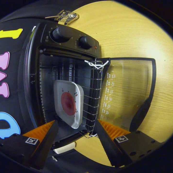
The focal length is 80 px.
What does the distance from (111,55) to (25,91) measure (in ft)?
0.756

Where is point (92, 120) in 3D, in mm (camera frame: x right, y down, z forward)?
(20, 111, 209)

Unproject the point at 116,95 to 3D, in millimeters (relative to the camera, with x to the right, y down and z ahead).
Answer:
(84, 28, 209)

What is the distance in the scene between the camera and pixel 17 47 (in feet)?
1.132

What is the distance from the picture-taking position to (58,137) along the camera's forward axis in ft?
0.560

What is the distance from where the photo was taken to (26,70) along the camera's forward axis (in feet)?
0.277

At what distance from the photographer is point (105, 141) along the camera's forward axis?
0.077 meters

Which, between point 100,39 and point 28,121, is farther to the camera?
point 28,121

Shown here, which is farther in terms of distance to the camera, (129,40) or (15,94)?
(15,94)

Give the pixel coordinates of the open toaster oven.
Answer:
[62,79]

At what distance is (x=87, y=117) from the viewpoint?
22.3 cm

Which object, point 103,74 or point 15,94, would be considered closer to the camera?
point 103,74

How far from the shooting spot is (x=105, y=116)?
0.765 feet

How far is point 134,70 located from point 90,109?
16.8cm

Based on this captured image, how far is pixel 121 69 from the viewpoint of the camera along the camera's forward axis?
7.61 inches

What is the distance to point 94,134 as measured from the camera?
0.205 meters

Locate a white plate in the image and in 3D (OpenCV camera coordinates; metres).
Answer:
(69,105), at (-0.047, 0.063, 0.215)

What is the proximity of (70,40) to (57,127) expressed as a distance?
0.202m

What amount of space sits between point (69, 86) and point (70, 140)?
176 millimetres
